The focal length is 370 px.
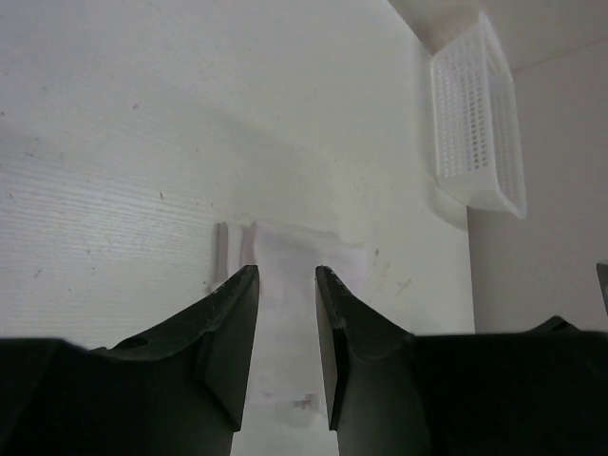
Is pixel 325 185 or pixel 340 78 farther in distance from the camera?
pixel 340 78

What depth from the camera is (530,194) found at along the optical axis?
0.758 metres

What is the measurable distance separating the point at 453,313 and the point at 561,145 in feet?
1.350

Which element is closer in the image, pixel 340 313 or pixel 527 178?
pixel 340 313

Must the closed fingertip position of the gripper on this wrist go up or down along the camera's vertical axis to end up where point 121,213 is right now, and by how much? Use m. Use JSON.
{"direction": "up", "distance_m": 0.030}

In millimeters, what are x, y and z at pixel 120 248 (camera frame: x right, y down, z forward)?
(-116, 10, 242)

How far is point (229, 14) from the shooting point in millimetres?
338

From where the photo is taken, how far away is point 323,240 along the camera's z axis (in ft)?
1.290

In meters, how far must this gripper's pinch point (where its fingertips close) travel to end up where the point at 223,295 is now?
0.045

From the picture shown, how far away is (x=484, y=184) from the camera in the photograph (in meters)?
0.603

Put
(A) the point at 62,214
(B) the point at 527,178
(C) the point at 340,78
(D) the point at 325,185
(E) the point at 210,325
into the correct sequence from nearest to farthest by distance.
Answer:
(E) the point at 210,325 < (A) the point at 62,214 < (D) the point at 325,185 < (C) the point at 340,78 < (B) the point at 527,178

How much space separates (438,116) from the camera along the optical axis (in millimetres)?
688

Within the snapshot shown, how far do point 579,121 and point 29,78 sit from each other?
88.3 centimetres

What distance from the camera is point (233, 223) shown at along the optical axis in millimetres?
314

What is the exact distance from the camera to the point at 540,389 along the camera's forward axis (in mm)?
30

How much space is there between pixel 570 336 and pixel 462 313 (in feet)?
2.422

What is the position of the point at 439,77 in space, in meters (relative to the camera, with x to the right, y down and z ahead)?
(0.271, -0.296, 0.699)

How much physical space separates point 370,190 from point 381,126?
0.110 metres

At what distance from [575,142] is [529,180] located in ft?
0.333

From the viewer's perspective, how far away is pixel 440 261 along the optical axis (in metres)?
0.644

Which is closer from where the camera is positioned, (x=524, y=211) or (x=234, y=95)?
(x=234, y=95)

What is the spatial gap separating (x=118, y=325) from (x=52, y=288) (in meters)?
0.045

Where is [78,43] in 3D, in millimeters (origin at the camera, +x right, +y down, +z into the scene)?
(-141, -123, 237)

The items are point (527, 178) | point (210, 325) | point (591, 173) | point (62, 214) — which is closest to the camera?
point (210, 325)

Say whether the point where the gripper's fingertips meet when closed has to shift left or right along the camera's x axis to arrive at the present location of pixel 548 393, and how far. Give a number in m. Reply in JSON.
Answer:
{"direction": "right", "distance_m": 0.025}

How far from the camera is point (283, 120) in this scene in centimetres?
37.8

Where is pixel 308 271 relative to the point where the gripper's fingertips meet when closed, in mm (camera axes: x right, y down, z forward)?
(16, 21, 218)
